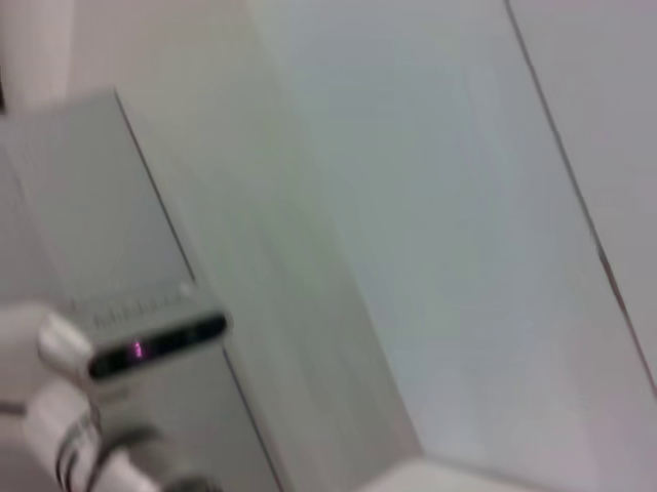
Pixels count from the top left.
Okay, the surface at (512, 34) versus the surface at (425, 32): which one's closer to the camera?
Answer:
the surface at (512, 34)
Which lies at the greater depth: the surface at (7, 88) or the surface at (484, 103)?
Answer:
the surface at (7, 88)
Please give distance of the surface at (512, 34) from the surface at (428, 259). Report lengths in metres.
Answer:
0.271 m
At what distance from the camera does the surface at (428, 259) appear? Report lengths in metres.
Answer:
0.673 m
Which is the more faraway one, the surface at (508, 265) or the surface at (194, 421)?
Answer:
the surface at (194, 421)
